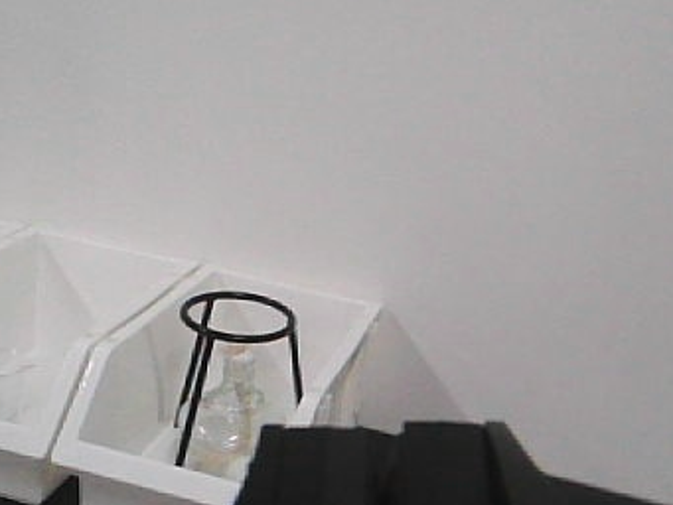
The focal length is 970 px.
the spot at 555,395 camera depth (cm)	78.0
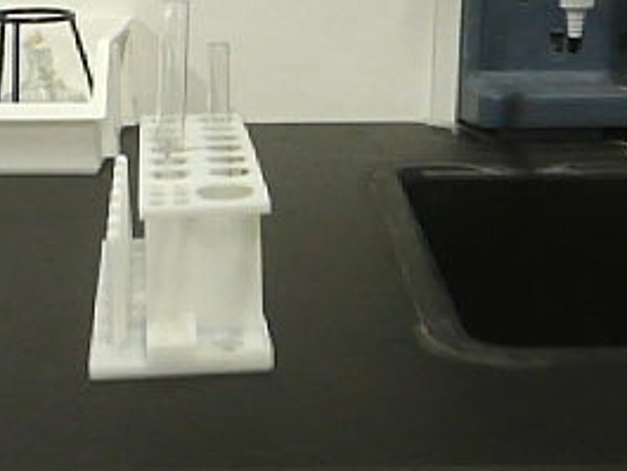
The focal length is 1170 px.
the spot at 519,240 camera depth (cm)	106.2
